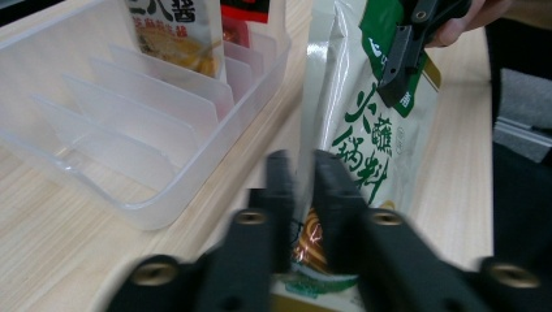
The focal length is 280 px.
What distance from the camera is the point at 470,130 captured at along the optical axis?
0.28 m

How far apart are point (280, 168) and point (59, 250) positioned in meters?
0.19

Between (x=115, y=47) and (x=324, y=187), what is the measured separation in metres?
0.25

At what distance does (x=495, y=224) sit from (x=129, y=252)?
0.34 metres

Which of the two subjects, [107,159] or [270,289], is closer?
[270,289]

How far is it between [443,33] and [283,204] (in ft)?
0.52

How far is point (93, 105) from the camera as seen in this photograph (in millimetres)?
229

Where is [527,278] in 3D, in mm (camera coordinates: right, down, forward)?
(49, 24, 54)

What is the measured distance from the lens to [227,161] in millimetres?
249

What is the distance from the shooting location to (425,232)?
0.21 meters

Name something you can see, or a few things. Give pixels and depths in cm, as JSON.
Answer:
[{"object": "pouch", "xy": [363, 130], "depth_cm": 15.3}]

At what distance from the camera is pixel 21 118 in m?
0.20

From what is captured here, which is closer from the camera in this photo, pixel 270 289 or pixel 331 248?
pixel 270 289

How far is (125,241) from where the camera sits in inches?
7.89

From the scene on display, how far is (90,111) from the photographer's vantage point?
0.23 meters

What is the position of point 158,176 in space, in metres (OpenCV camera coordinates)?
(-0.085, 0.014, 0.204)

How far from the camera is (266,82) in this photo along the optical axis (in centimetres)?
25.6

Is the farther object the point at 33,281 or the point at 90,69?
the point at 90,69
